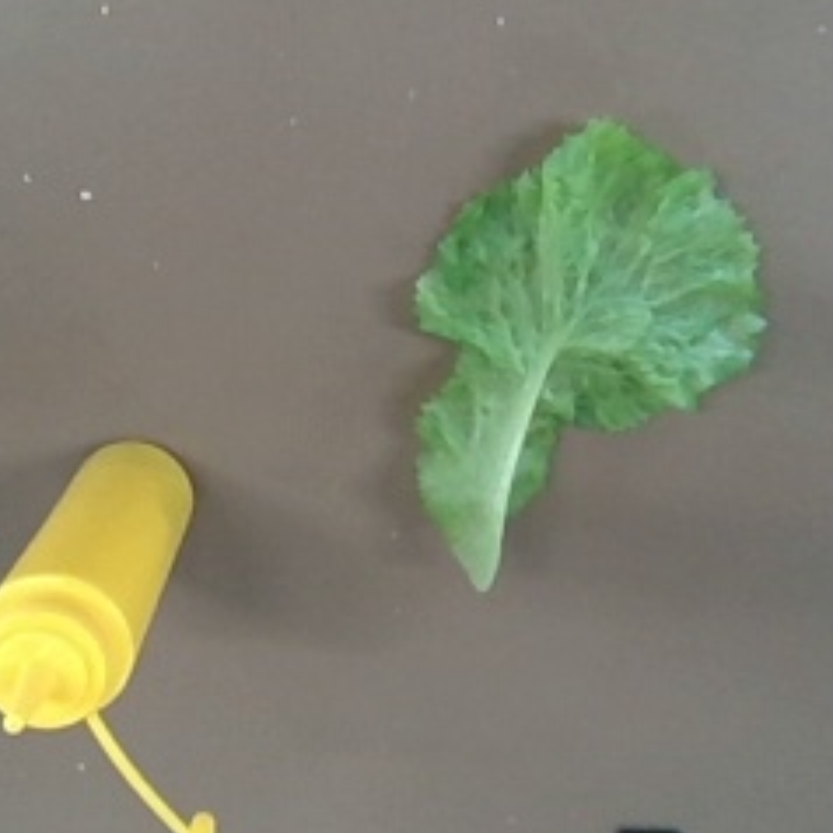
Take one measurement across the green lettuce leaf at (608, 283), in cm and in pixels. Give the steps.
Physical span ~ 14.2 cm
Edges: (418, 447), (718, 189)
Apparent span = sqrt((718 - 418)**2 + (447 - 189)**2) = 396 px
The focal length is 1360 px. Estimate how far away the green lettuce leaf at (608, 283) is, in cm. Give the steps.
Depth = focal length * physical span / apparent span = 1360 * 14.2 / 396 = 48.8 cm
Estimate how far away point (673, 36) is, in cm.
47.8
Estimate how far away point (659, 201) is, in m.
0.483
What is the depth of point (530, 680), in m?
0.548
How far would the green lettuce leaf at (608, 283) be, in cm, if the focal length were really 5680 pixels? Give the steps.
Depth = focal length * physical span / apparent span = 5680 * 14.2 / 396 = 203.7 cm
